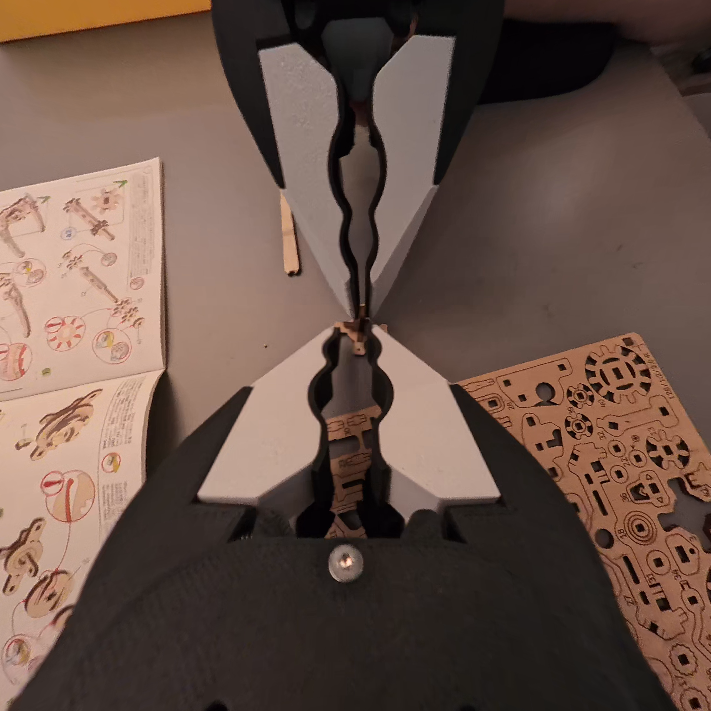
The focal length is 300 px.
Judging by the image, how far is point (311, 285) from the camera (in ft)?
0.57

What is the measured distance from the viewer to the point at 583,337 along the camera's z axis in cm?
15.7

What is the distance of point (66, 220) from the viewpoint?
0.637 ft

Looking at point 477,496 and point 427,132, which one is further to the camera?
point 427,132

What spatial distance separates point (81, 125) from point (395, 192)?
260 millimetres

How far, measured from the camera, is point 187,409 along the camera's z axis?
157 mm

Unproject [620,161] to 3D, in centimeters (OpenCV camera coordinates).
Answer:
(16.6, -12.1, 18.7)

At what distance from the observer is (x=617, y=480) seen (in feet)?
0.45

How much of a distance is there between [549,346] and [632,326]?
45 millimetres

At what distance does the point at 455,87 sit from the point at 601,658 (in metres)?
0.14

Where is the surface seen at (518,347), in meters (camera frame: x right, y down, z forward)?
(0.086, -0.004, 0.158)

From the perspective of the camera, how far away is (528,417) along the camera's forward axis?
0.480 feet

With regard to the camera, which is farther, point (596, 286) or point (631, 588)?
point (596, 286)

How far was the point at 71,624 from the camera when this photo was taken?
0.05 m

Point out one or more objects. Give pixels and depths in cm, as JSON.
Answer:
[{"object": "loose wooden stick", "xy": [289, 238], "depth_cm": 18.0}, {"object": "open instruction booklet", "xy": [77, 307], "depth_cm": 17.5}, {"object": "laser-cut wooden parts sheet", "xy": [615, 481], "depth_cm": 13.6}]

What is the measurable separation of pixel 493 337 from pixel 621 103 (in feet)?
0.64

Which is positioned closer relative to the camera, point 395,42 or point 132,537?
point 132,537

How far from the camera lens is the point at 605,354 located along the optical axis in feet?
0.50
